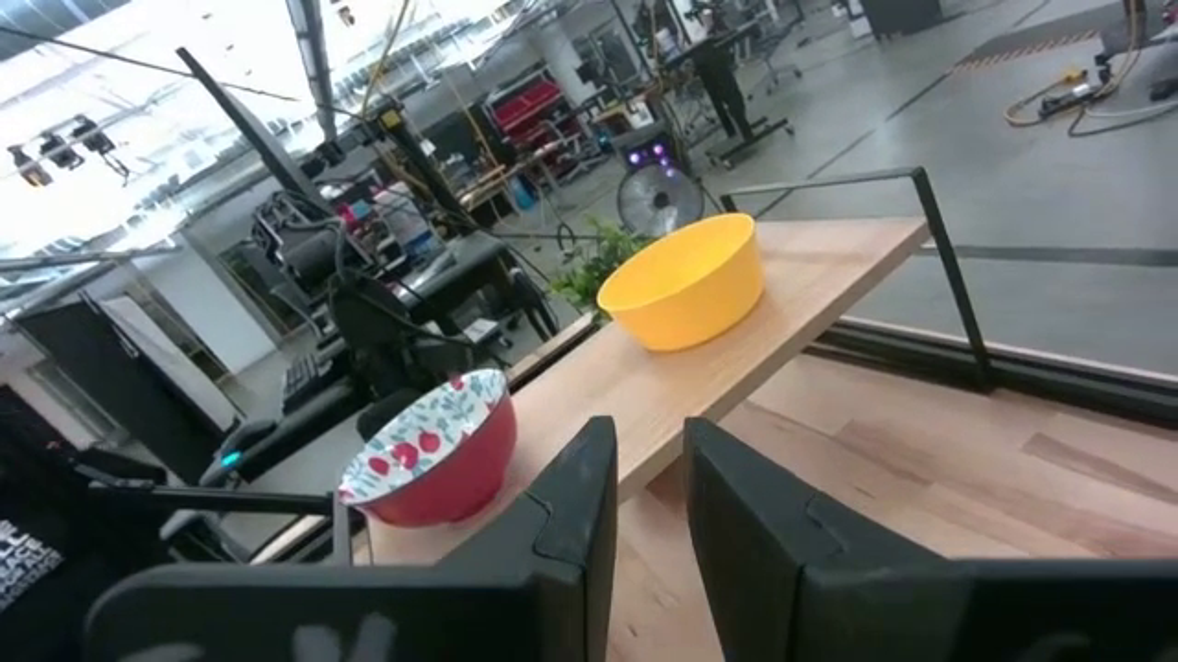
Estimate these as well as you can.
- Not the length, the width: how wide is the bowl at (424, 477)?
1) 9.6 centimeters
2) 17.6 centimeters
- 1)
- What's the distance from my viewpoint to the bowl at (424, 477)?
1) 9.2 centimeters
2) 31.1 centimeters
3) 17.0 centimeters
- 2)
